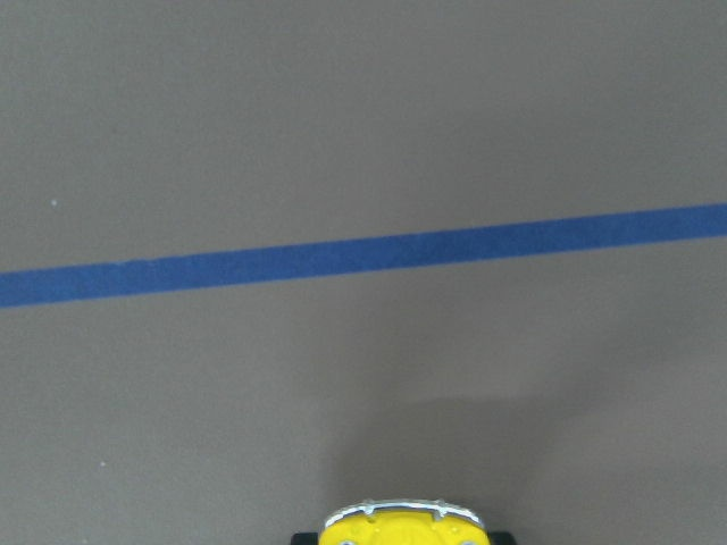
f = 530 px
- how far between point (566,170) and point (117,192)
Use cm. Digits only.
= 13.7
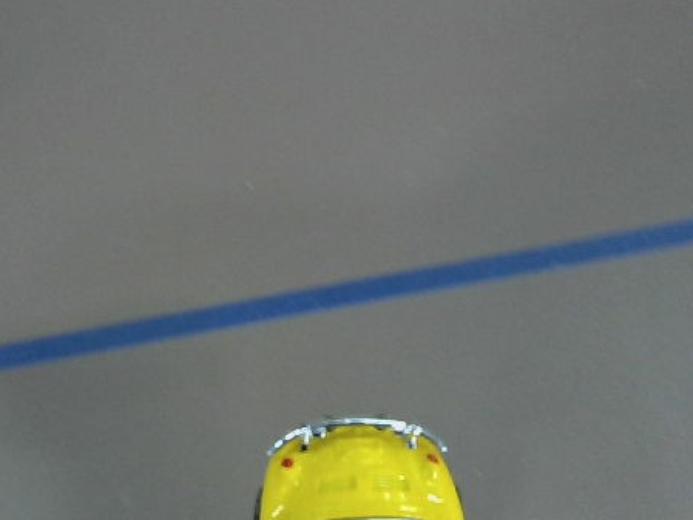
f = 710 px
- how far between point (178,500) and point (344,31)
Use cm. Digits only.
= 20.9
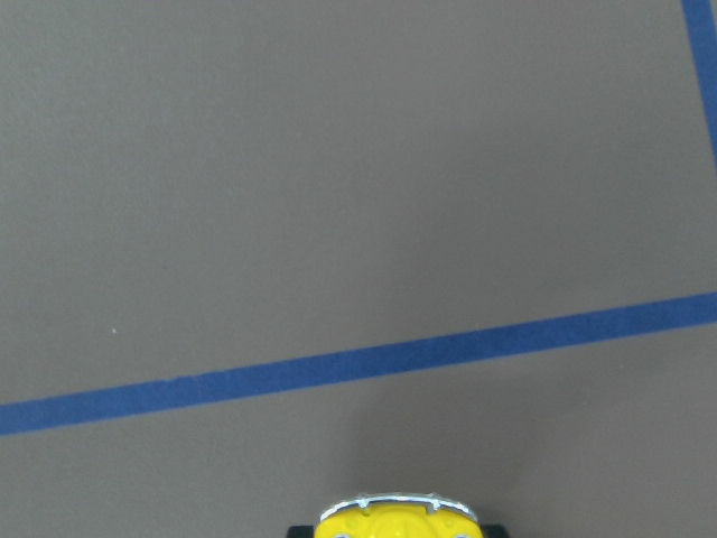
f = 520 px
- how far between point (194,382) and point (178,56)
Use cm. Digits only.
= 11.1
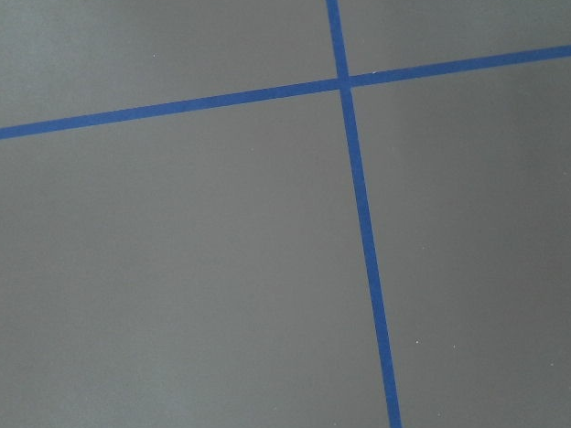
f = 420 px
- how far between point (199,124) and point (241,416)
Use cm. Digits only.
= 26.0
